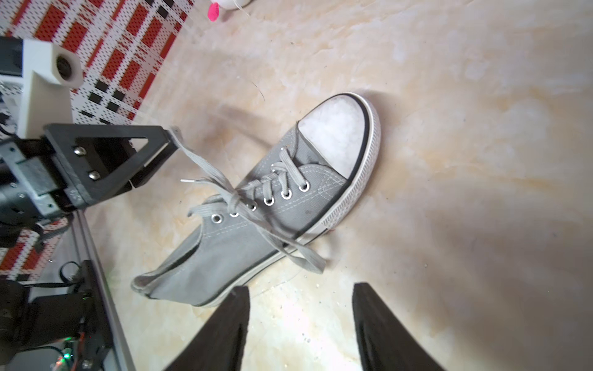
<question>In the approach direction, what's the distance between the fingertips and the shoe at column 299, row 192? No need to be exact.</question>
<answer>0.09 metres</answer>
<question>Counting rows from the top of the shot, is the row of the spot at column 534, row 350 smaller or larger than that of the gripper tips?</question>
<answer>larger</answer>
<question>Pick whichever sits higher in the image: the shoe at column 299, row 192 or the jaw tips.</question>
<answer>the shoe at column 299, row 192</answer>
